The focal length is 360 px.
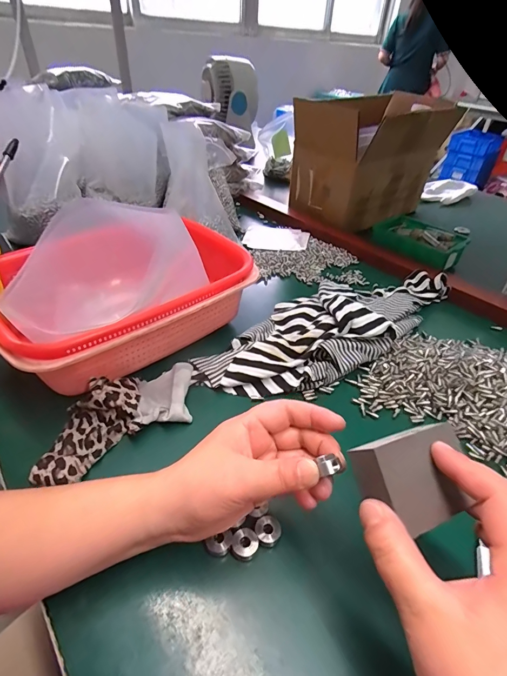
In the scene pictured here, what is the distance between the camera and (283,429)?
26.2cm

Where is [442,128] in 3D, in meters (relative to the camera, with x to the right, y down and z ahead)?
(0.374, -0.415, 0.714)

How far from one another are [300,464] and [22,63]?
1439 mm

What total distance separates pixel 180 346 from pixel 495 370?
365 mm

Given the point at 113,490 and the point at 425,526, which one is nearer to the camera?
the point at 425,526

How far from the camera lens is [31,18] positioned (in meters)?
1.791

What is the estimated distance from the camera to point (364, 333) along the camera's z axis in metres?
0.429

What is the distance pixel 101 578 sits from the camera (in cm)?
25.1

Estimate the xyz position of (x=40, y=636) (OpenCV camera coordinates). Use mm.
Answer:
(-244, 342, 413)

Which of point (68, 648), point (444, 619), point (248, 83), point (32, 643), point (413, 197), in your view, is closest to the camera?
point (444, 619)

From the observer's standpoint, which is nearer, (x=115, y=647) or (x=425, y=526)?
(x=425, y=526)

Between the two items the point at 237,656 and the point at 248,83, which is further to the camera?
the point at 248,83

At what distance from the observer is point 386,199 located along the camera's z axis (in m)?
0.757

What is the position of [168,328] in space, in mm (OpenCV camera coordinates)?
(-93, -10, 394)

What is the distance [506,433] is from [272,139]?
0.907m

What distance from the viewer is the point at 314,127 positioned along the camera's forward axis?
69.3cm

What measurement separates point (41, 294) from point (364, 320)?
389 mm

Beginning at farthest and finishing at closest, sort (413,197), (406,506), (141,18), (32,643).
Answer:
(141,18), (413,197), (32,643), (406,506)

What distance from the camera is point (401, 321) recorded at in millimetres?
492

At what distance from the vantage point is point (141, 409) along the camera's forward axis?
0.349 m

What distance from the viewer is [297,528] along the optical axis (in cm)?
29.7

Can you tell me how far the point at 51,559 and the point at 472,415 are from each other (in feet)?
1.273

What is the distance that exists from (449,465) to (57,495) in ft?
0.816
